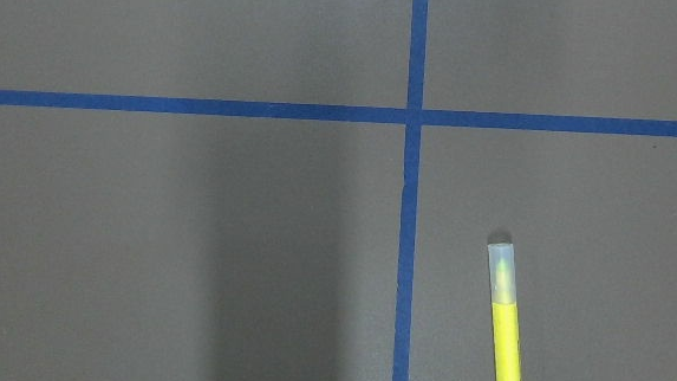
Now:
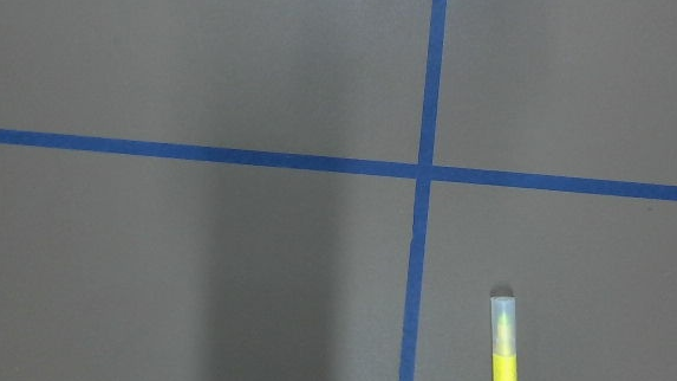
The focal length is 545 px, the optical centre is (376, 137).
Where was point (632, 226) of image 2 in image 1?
[636, 166]
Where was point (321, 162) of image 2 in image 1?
[310, 111]
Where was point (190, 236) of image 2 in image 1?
[182, 189]
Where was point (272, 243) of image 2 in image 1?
[263, 194]
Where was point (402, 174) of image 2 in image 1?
[391, 119]
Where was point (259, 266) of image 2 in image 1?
[251, 218]
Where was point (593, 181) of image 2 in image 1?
[592, 120]
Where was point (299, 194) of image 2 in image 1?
[289, 144]
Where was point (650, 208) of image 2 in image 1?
[654, 147]
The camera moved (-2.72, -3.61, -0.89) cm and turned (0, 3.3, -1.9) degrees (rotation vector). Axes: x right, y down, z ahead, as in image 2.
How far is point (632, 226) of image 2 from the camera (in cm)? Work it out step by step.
Match in image 1: (636, 166)
Lens distortion: small
Corrected for the turn = (636, 166) rotated by (0, -3.3, 1.9) degrees = (597, 173)
Parallax in y = 173 − 226 = -53 px
Pixels from centre = 173 − 137 = 36 px
Depth = (focal length × move down − pixels from centre × move ahead) ÷ parallax = (545 × (-3.61) − 36 × (-0.89)) ÷ (-53) = (-1967.45 − (-32.04)) ÷ (-53) = -1935.41 ÷ (-53) = 36.5 cm
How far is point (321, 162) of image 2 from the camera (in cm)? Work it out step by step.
Match in image 1: (310, 111)
Lens distortion: small
Corrected for the turn = (310, 111) rotated by (0, -3.3, 1.9) degrees = (279, 108)
Parallax in y = 108 − 162 = -54 px
Pixels from centre = 108 − 137 = -29 px
Depth = (focal length × move down − pixels from centre × move ahead) ÷ parallax = (545 × (-3.61) − (-29) × (-0.89)) ÷ (-54) = (-1967.45 − 25.81) ÷ (-54) = -1993.26 ÷ (-54) = 36.9 cm
